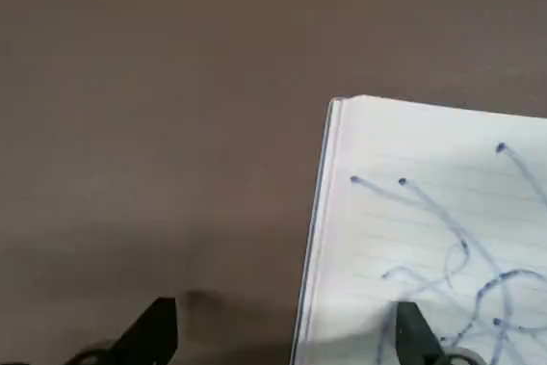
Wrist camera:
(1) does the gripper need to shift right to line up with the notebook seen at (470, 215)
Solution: yes
